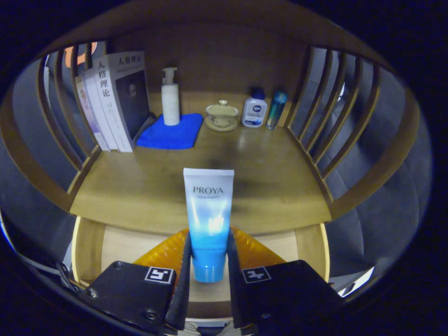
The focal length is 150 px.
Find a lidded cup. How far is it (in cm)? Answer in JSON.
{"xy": [222, 114], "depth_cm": 33.3}
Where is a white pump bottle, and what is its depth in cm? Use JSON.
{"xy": [170, 98], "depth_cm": 31.9}
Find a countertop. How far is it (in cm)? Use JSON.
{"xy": [142, 186], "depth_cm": 25.2}
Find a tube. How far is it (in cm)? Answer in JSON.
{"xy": [208, 219], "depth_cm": 11.8}
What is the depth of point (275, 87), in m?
0.323
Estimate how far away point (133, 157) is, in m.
0.303
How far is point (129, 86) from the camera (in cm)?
23.4
